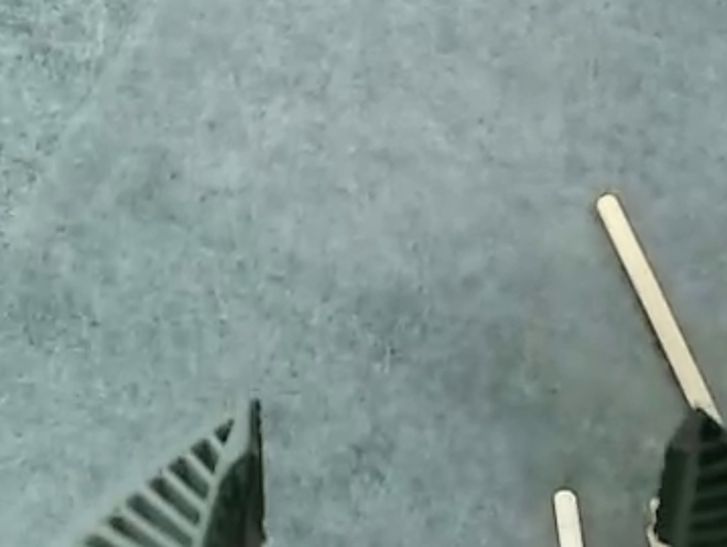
From where the picture was taken, the point at 671,73 is about 264 mm away.
The vector from the point at 286,7 to the point at 699,274 has a length of 136 mm.
A string stretched from the point at 154,25 to the point at 136,321 would measure 81 mm.
